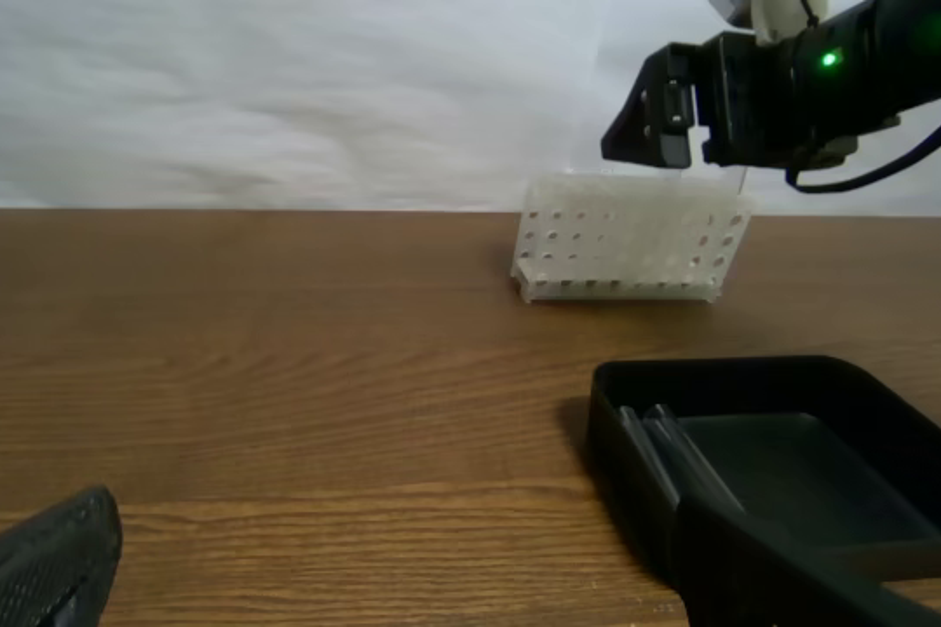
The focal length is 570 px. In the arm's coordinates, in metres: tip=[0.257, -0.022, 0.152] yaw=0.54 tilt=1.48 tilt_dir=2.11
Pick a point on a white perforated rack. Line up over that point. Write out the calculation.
White perforated rack: pixel (624, 235)
Where the gripper would land: below the image
Gap right in the image ≈ 0.182 m
Gap up in the image ≈ 0.366 m
Image right, in the arm's axes = (cos(yaw), sin(yaw)) = (cos(0.54), sin(0.54)) = (0.858, 0.514)
Image up, in the arm's axes = (-sin(yaw), cos(yaw)) = (-0.514, 0.858)
Move = gap right * image right + gap up * image up = 0.182 * (0.858, 0.514) + 0.366 * (-0.514, 0.858) = (-0.032, 0.408) m
Goal = tip + move = (0.257, -0.022) + (-0.032, 0.408) = (0.225, 0.386) m
Length of the move = sqrt((-0.032)^2 + 0.408^2) = 0.409 m
Lined up already (within 0.02 m)? 0.409 >= 0.02, so no
